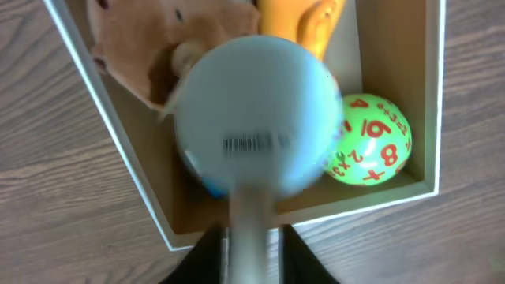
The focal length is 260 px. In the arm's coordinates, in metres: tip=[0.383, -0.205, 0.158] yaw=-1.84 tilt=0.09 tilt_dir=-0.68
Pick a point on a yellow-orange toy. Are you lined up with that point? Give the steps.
Yellow-orange toy: pixel (304, 19)
Spot straight below the gripper: (251, 233)
Gap right in the picture ≈ 0.033 m
Gap up in the picture ≈ 0.080 m
Picture right, in the arm's axes = (cos(yaw), sin(yaw)) = (cos(-1.84), sin(-1.84)) = (-0.266, -0.964)
Picture up, in the arm's axes = (-sin(yaw), cos(yaw)) = (0.964, -0.266)
Move = gap right × picture right + gap up × picture up = 0.033 × (-0.266, -0.964) + 0.080 × (0.964, -0.266) = (0.068, -0.053) m
Goal = tip + move = (0.383, -0.205) + (0.068, -0.053) = (0.451, -0.258) m
Length of the move = √(0.068² + (-0.053)²) = 0.086 m
Lined up (within 0.02 m)? 0.086 ≥ 0.02, so no
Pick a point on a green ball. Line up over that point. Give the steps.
Green ball: pixel (369, 141)
Spot straight below the gripper: (251, 233)
Gap right in the picture ≈ 0.072 m
Gap up in the picture ≈ 0.012 m
Picture right, in the arm's axes = (cos(yaw), sin(yaw)) = (cos(-1.84), sin(-1.84)) = (-0.266, -0.964)
Picture up, in the arm's axes = (-sin(yaw), cos(yaw)) = (0.964, -0.266)
Move = gap right × picture right + gap up × picture up = 0.072 × (-0.266, -0.964) + 0.012 × (0.964, -0.266) = (-0.008, -0.073) m
Goal = tip + move = (0.383, -0.205) + (-0.008, -0.073) = (0.375, -0.278) m
Length of the move = √((-0.008)² + (-0.073)²) = 0.073 m
Lined up already (within 0.02 m)? 0.073 ≥ 0.02, so no
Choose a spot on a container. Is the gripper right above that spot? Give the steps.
Container: pixel (356, 207)
Spot straight below the gripper: (251, 233)
Gap right in the picture ≈ 0.070 m
Gap up in the picture ≈ -0.033 m (as if seen from straight overhead; perspective puts the point's pixel above the landing spot)
Picture right, in the arm's axes = (cos(yaw), sin(yaw)) = (cos(-1.84), sin(-1.84)) = (-0.266, -0.964)
Picture up, in the arm's axes = (-sin(yaw), cos(yaw)) = (0.964, -0.266)
Move = gap right × picture right + gap up × picture up = 0.070 × (-0.266, -0.964) + (-0.033) × (0.964, -0.266) = (-0.050, -0.059) m
Goal = tip + move = (0.383, -0.205) + (-0.050, -0.059) = (0.333, -0.264) m
Length of the move = √((-0.050)² + (-0.059)²) = 0.077 m
Lined up (within 0.02 m)? 0.077 ≥ 0.02, so no
